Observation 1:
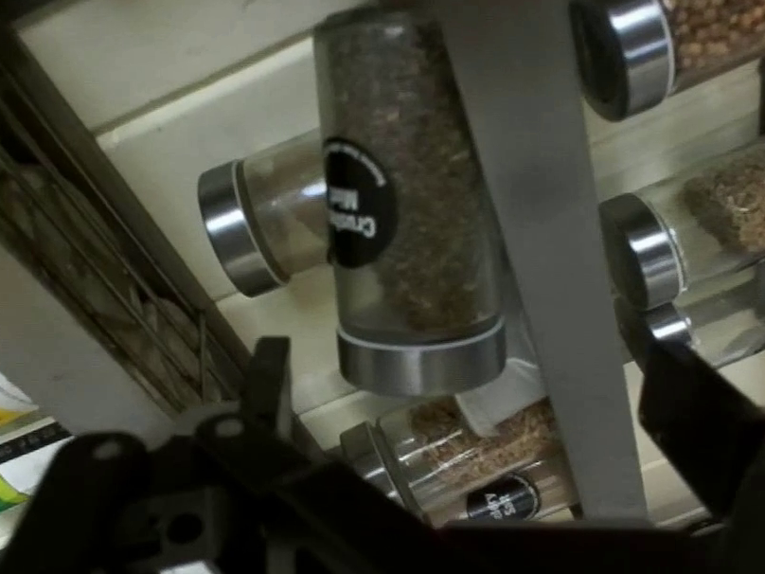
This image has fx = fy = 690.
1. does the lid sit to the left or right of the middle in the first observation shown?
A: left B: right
B
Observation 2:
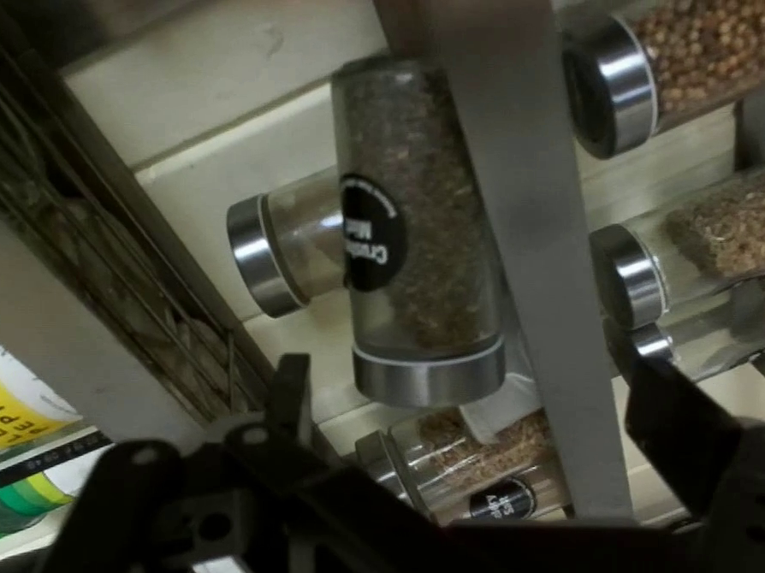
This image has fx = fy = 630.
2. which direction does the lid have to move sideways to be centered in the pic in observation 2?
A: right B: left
B
